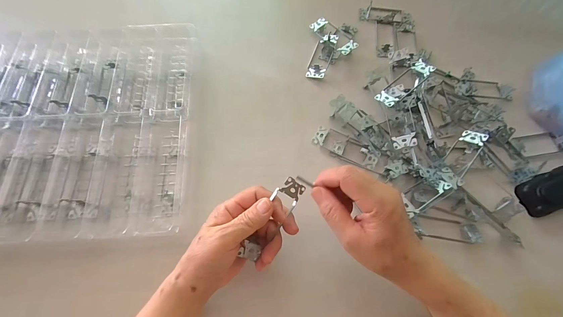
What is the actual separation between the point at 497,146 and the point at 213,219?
0.451 m

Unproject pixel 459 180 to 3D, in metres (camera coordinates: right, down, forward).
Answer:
(0.254, 0.031, 0.369)

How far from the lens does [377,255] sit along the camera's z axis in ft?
0.826

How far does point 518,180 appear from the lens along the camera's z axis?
0.398 metres

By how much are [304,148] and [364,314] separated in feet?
0.795

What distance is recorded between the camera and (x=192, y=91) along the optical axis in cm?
42.4

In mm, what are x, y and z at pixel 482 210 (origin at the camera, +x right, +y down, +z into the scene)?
(292, 75, 377)

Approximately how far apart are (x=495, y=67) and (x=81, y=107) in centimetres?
75.7

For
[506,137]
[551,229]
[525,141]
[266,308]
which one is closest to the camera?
[266,308]

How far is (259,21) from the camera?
20.06 inches

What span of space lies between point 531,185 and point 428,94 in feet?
0.655

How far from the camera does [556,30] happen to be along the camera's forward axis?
0.452m

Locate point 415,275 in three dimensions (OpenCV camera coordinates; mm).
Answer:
(132, 115, 254)

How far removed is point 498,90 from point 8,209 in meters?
0.767

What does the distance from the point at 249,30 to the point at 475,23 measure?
0.481m

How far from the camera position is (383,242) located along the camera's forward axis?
0.811 feet

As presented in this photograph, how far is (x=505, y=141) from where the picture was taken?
0.417m

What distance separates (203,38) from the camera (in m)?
0.471

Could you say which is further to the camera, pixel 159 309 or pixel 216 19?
pixel 216 19

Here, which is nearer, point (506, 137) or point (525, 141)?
point (506, 137)

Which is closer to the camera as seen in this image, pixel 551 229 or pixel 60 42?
pixel 551 229

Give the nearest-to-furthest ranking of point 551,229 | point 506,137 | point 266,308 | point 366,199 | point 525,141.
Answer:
point 366,199 → point 266,308 → point 551,229 → point 506,137 → point 525,141

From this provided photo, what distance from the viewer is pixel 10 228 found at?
33.2cm
